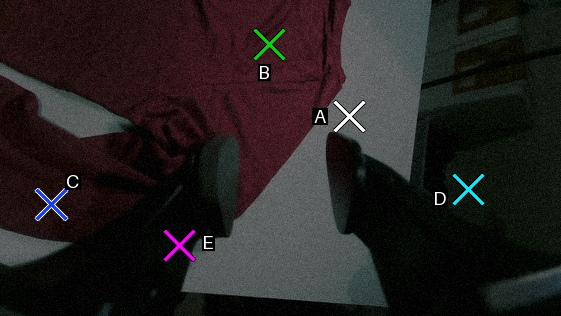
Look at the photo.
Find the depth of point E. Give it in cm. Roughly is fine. roughly 8 centimeters
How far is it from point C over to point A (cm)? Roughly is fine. roughly 39 centimeters
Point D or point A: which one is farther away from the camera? point D
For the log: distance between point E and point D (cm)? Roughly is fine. roughly 178 centimeters
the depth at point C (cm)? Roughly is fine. roughly 17 centimeters
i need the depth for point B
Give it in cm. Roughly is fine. roughly 30 centimeters
